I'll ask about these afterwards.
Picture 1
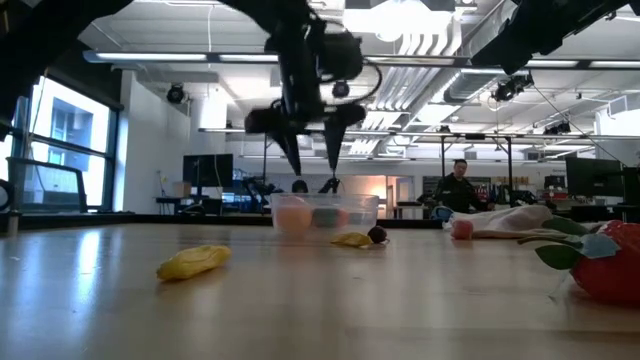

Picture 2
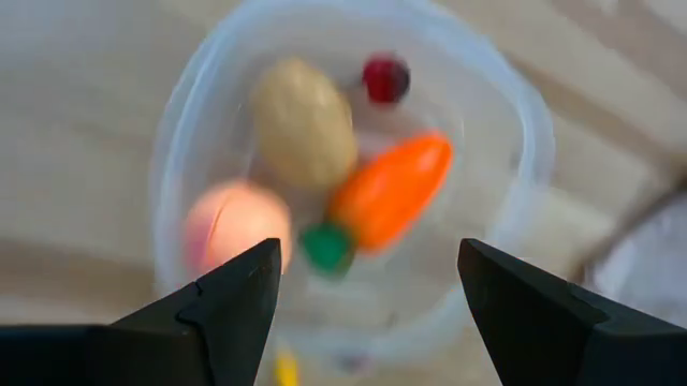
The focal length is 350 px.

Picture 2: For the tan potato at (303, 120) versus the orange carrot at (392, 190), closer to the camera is the tan potato.
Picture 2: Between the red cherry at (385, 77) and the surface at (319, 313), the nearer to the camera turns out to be the red cherry at (385, 77).
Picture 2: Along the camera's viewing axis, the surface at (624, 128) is 9.0 in out.
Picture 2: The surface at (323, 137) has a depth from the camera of 5.6 in.
